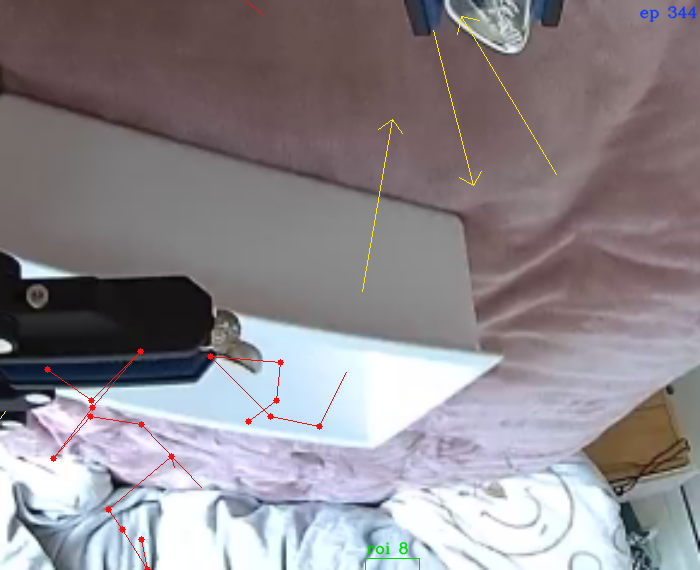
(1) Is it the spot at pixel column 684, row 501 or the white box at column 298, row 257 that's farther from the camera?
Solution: The spot at pixel column 684, row 501
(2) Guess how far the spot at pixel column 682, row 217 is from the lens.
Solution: 33.0 centimetres
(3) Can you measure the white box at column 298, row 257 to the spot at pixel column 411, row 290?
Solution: 6.2 centimetres
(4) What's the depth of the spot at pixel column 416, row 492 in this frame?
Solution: 94.7 centimetres
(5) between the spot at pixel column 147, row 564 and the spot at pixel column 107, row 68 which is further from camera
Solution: The spot at pixel column 147, row 564
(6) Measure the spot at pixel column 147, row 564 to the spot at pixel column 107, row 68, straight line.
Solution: 83.9 centimetres
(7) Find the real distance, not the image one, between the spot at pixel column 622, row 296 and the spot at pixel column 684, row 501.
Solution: 165.5 centimetres
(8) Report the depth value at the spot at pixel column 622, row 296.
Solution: 40.7 centimetres
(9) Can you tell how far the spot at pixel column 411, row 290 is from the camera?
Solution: 32.8 centimetres
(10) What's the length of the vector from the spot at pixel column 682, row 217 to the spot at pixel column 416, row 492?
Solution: 72.4 centimetres
